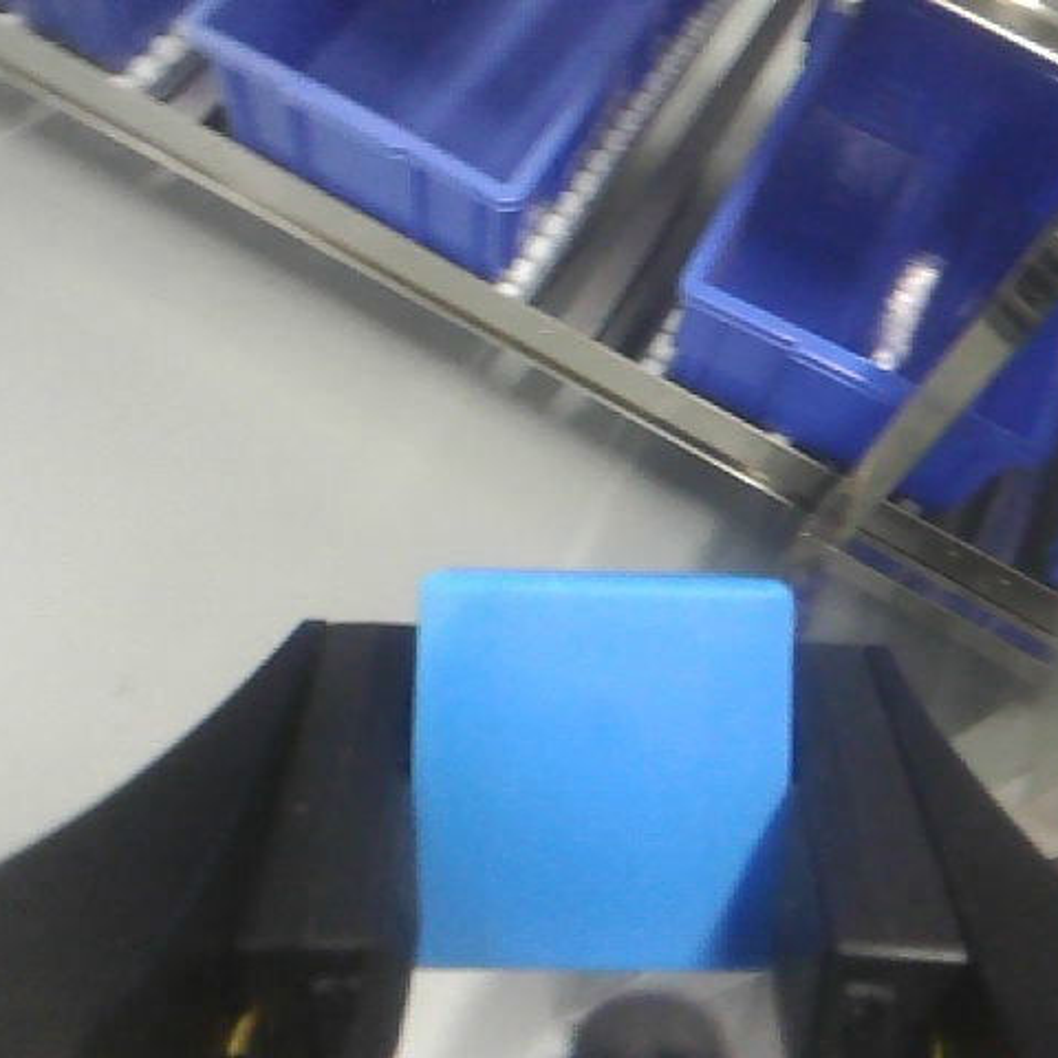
What's the grasp width for the sky-blue block (meters)?
0.035 metres

